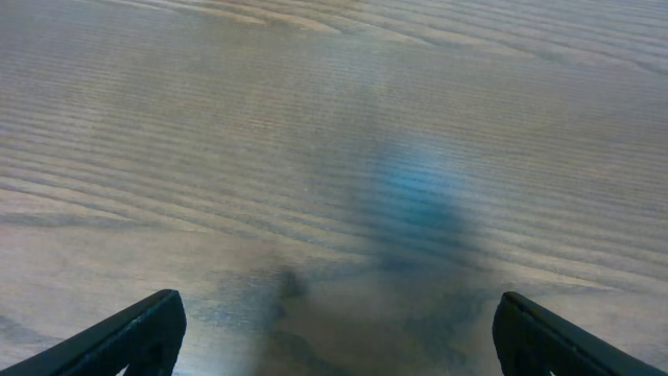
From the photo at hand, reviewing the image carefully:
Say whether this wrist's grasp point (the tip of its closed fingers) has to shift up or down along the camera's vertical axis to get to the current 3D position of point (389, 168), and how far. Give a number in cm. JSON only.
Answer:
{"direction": "up", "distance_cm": 4.6}

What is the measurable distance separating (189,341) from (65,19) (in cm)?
27.5

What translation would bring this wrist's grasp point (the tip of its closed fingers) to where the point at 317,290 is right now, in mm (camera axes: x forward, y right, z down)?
(81, -9, 19)

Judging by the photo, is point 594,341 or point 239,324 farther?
point 239,324

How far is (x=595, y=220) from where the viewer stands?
20.1 centimetres

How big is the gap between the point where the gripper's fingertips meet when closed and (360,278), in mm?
87

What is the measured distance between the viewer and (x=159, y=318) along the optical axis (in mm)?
83

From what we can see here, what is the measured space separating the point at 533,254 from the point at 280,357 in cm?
14.8

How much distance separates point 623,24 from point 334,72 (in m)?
0.26

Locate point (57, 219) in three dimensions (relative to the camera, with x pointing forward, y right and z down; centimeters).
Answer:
(18.9, -15.7, 1.8)

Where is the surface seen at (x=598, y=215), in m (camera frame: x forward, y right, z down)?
(0.203, 0.158, 0.016)

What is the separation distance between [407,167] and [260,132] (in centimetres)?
9.8

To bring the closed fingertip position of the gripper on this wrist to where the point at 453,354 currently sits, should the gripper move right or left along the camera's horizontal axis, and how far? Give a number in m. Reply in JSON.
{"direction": "right", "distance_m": 0.058}

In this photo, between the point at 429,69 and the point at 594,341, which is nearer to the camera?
the point at 594,341

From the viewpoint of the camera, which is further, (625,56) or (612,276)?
(625,56)

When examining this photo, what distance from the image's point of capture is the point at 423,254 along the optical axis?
0.19m

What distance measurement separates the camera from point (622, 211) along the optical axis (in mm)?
204

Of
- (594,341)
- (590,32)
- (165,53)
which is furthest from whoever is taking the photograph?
(590,32)

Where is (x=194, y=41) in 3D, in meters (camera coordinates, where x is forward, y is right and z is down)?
(0.261, -0.110, -0.114)

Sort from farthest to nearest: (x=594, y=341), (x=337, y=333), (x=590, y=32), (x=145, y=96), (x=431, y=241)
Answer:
(x=590, y=32) → (x=145, y=96) → (x=431, y=241) → (x=337, y=333) → (x=594, y=341)

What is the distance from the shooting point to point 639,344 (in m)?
0.17

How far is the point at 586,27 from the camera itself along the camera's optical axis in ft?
0.94

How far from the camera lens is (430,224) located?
19.6 centimetres

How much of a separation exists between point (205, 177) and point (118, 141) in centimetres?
6.5

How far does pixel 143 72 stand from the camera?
243 mm

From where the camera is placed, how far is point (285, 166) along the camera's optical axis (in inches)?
8.31

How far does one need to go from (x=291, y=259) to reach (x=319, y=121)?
3.76 inches
